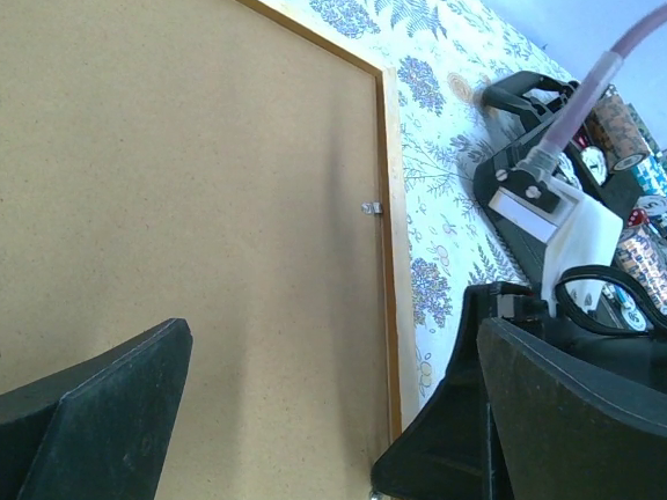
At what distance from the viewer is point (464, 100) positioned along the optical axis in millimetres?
485

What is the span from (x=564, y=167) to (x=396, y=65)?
17.7 cm

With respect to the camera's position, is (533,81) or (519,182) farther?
(533,81)

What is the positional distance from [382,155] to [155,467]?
291mm

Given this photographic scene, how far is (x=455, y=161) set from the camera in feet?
1.421

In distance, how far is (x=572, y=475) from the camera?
89mm

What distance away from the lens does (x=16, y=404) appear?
0.081 m

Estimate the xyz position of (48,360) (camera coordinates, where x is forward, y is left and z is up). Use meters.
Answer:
(0.200, 0.114, -0.044)

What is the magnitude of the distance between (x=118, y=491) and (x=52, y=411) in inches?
1.26

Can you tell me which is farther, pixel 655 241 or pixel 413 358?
pixel 655 241

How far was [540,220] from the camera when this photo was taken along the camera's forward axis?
0.217m

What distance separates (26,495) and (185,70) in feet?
0.885

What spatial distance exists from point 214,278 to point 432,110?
275mm

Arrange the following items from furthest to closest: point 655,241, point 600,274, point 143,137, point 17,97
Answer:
1. point 655,241
2. point 143,137
3. point 17,97
4. point 600,274

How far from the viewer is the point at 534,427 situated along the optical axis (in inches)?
4.17

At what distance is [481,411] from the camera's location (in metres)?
0.199

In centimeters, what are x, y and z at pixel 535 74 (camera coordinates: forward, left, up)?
(54.9, -22.4, 19.4)

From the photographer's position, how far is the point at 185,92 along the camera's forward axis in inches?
11.43

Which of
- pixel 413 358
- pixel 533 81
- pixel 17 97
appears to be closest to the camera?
pixel 17 97

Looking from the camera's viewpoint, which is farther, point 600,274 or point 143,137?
point 143,137

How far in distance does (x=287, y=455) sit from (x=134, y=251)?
12.3cm

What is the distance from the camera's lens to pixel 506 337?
4.91 inches

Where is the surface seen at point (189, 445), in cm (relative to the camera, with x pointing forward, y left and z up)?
(21.8, 6.3, -8.6)
